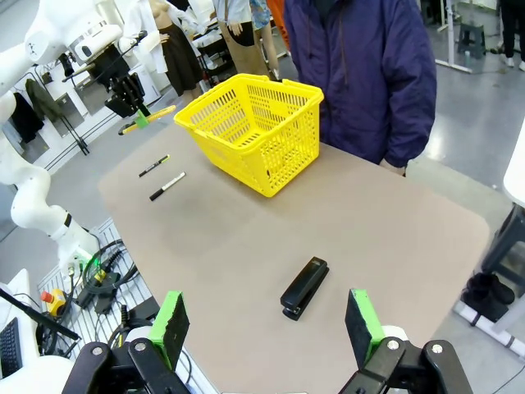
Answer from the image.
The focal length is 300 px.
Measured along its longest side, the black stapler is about 120 mm.
